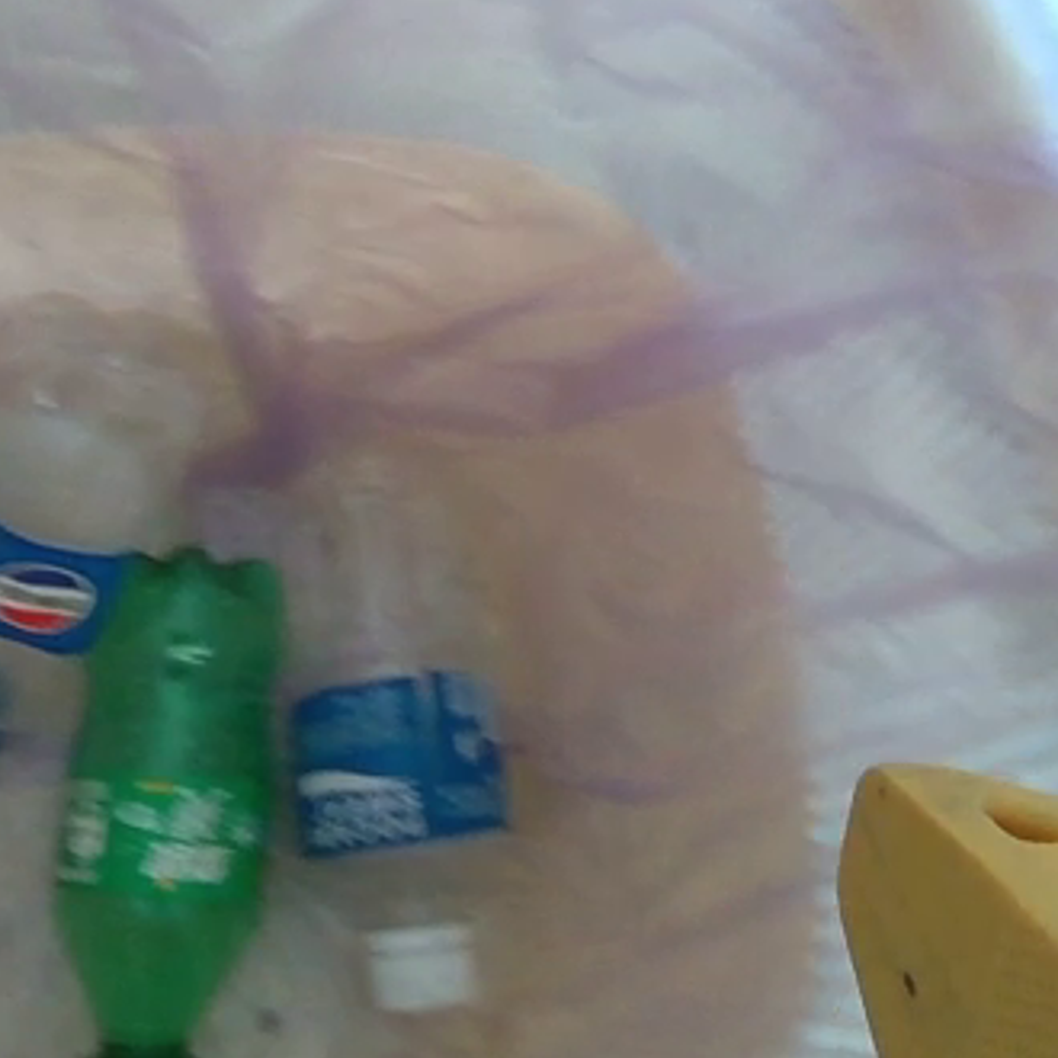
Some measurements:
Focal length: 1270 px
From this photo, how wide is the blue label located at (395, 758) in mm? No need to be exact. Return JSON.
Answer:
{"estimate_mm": 59}
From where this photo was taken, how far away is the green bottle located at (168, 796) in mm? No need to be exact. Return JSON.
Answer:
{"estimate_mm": 343}
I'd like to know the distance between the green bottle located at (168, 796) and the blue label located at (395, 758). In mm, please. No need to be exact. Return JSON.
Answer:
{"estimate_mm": 64}
